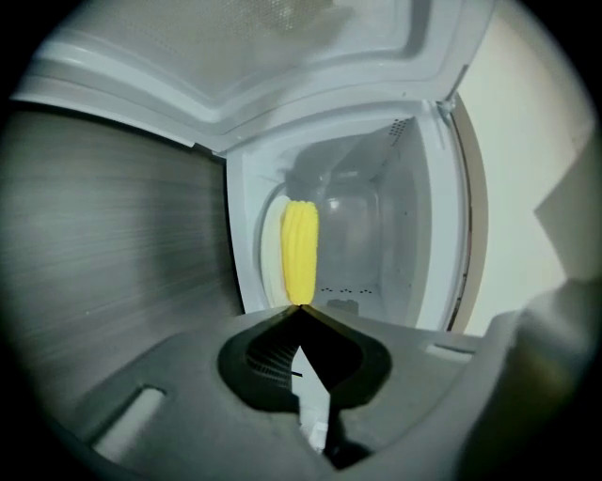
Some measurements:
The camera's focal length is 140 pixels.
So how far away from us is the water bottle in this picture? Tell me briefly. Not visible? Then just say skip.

skip

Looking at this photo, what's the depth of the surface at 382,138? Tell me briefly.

About 4.8 inches from the camera.

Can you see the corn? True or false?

True.

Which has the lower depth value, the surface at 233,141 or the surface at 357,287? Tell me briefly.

Should be the surface at 233,141.

